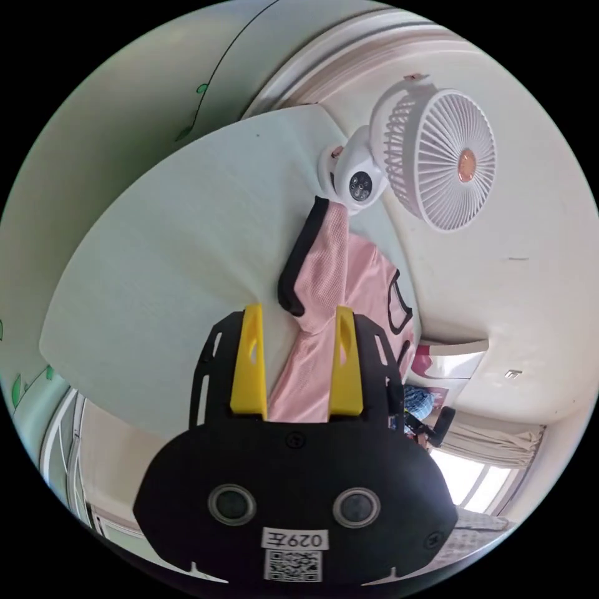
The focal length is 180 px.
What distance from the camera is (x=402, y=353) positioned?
48.5cm

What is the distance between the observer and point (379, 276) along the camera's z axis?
34.4 cm
